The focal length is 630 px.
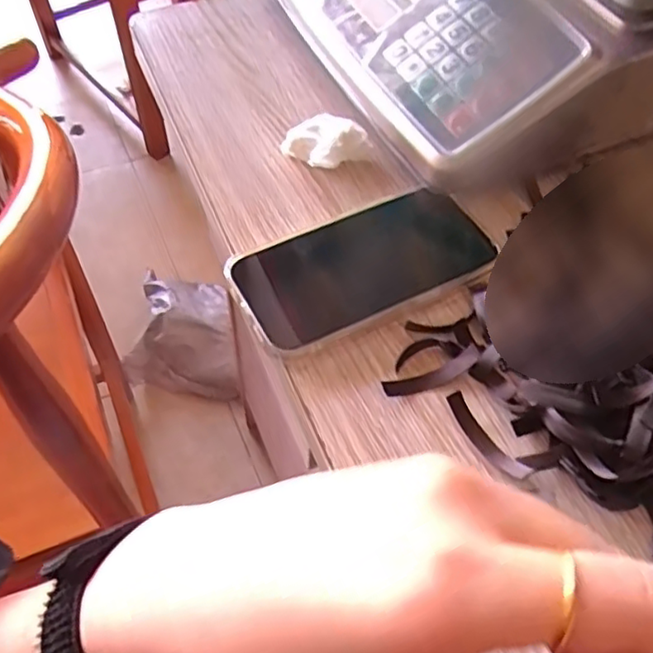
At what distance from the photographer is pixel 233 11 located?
1.654ft

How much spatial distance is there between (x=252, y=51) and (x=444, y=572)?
46.0cm

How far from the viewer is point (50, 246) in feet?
1.14

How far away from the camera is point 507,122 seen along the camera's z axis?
366mm

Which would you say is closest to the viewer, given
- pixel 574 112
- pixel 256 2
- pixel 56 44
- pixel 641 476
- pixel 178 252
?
pixel 641 476

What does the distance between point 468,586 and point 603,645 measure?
1.07 inches

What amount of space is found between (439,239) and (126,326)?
981mm

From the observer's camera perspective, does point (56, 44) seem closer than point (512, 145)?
No

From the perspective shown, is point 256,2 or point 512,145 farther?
point 256,2

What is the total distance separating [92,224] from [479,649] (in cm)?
132.7

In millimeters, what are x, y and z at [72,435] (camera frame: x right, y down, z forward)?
(-160, 68, 394)

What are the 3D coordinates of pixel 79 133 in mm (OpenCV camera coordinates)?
(-604, -473, 1532)

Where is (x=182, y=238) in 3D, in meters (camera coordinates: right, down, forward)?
(-0.304, -0.186, 1.319)

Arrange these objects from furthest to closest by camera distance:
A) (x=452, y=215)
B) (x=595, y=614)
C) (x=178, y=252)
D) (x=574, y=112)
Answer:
(x=178, y=252) > (x=452, y=215) > (x=574, y=112) > (x=595, y=614)

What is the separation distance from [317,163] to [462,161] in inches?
3.53

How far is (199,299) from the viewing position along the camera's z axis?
117.4 cm

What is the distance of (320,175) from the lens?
41.3cm

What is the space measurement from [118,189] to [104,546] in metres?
1.31

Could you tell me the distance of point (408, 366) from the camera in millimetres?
327

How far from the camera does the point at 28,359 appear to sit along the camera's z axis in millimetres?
337

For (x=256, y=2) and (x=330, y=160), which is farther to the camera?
(x=256, y=2)

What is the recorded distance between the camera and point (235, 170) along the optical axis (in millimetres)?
408

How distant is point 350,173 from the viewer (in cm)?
41.2
